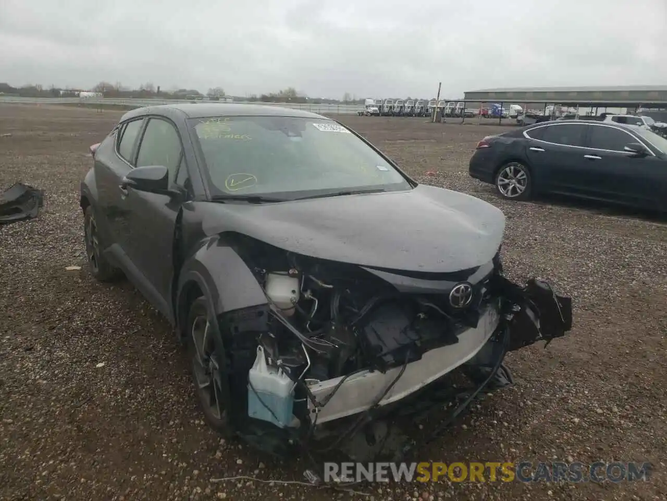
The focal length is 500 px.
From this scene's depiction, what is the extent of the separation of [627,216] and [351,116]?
173 feet

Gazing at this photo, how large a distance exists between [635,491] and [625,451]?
0.29m

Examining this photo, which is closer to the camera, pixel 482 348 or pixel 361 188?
pixel 482 348

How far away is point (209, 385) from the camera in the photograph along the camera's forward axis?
9.20 ft

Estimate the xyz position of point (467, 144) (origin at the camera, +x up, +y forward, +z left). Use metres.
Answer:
(4.50, 21.50, -5.70)

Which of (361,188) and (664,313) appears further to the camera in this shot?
(664,313)

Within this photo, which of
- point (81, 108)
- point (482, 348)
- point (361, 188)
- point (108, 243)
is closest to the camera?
point (482, 348)

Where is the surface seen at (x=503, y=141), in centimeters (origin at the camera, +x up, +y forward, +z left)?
(200, 929, -313)

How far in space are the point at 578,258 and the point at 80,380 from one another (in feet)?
17.0

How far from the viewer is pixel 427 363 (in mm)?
2391

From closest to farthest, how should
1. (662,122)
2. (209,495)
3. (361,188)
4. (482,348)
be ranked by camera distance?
(209,495) → (482,348) → (361,188) → (662,122)

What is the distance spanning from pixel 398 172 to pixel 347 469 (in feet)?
7.32

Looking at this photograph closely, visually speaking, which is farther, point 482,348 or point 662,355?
point 662,355

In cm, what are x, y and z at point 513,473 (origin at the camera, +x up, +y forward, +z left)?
(-112, 255, -91)

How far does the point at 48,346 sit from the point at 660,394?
4180 mm

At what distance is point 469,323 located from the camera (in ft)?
8.29

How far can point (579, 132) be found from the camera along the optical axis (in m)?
8.59

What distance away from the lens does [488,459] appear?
2.62 metres

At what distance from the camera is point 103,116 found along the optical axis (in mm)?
36188

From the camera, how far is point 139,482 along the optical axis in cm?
241

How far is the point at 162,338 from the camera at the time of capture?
12.4 feet

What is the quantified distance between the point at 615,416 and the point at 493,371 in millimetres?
867

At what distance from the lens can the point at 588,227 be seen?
7156 millimetres
